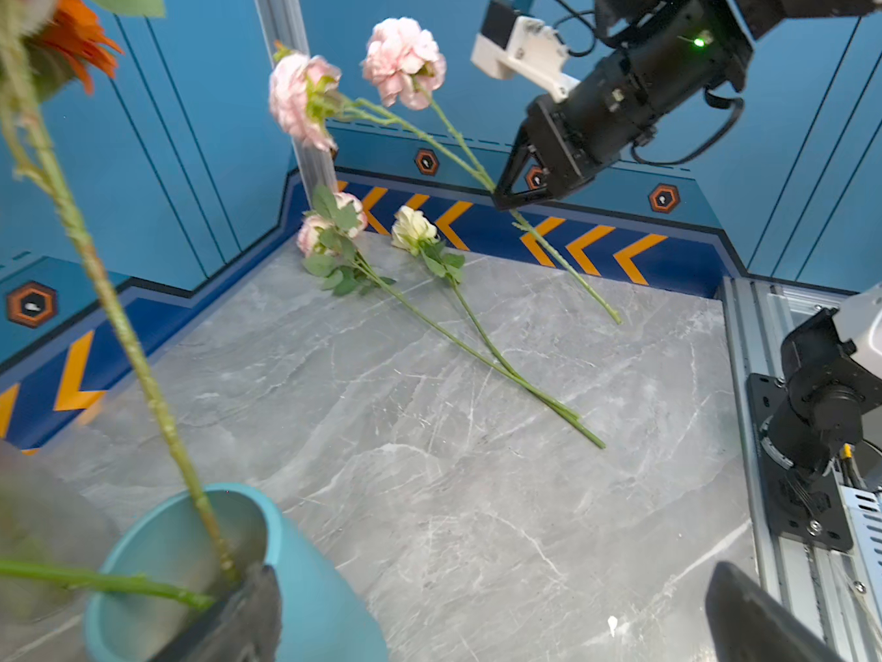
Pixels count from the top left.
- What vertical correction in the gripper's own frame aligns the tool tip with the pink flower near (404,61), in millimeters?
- 119 millimeters up.
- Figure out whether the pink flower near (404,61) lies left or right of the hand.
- Left.
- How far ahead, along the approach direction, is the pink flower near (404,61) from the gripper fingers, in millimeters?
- 407 millimeters.
